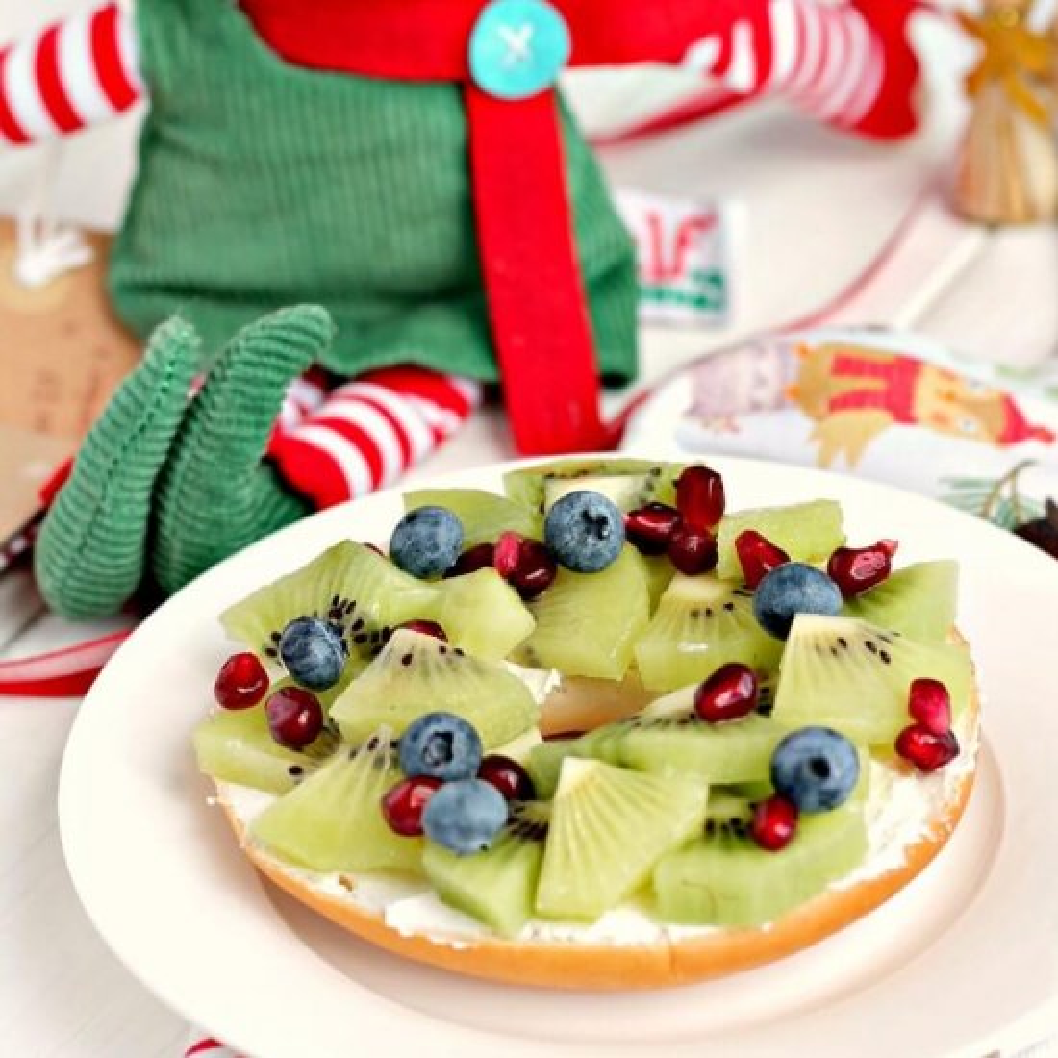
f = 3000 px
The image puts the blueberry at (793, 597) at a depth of 43.6 centimetres.
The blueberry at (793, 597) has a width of 1.2 centimetres.
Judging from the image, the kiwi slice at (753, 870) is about 3.0 centimetres long.
